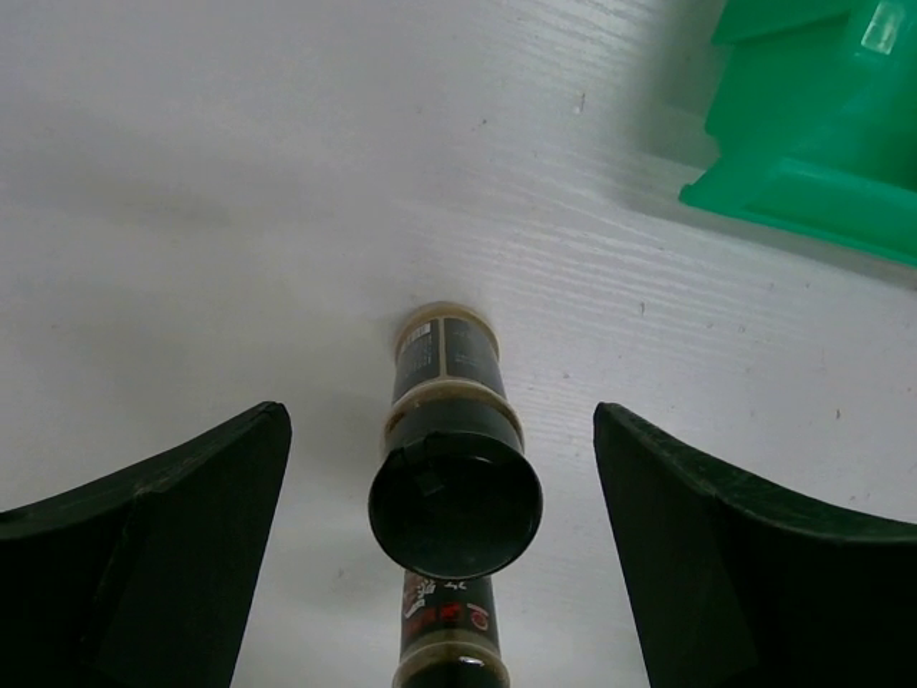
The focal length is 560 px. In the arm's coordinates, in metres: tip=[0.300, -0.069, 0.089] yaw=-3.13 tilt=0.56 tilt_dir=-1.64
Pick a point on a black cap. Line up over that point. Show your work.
Black cap: pixel (453, 495)
Where the gripper would land: (440, 413)
Gap right in the image ≈ 0.002 m
Gap up in the image ≈ -0.007 m
Image right, in the arm's axes = (cos(yaw), sin(yaw)) = (cos(-3.13), sin(-3.13)) = (-1.000, -0.012)
Image up, in the arm's axes = (-sin(yaw), cos(yaw)) = (0.012, -1.000)
Move = gap right · image right + gap up · image up = 0.002 · (-1.000, -0.012) + (-0.007) · (0.012, -1.000) = (-0.002, 0.007) m
New position = tip + move = (0.300, -0.069) + (-0.002, 0.007) = (0.298, -0.062) m
Distance to move = √((-0.002)² + 0.007²) = 0.007 m
Lined up before the move (within 0.02 m)? 0.007 < 0.02, so yes
